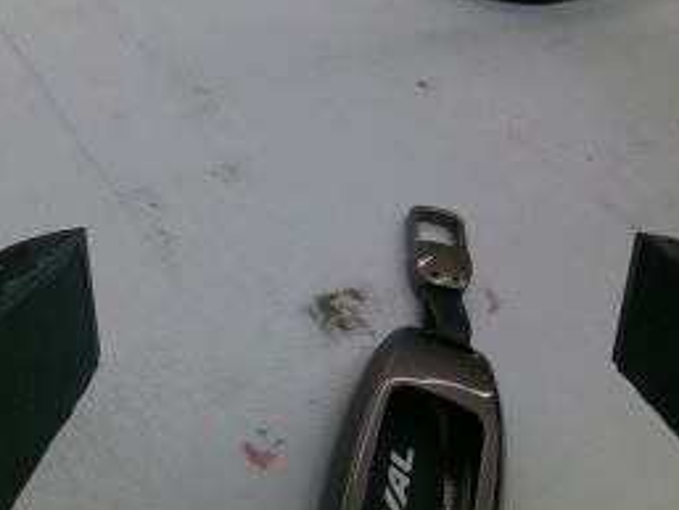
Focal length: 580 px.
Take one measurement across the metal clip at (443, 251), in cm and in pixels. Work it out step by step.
Actual span ≈ 2.2 cm
Opposite edges: (408, 251), (466, 251)
Span in pixels = 466 - 408 = 58 px
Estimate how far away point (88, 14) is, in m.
0.291
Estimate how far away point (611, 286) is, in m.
0.218
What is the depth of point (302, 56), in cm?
29.8
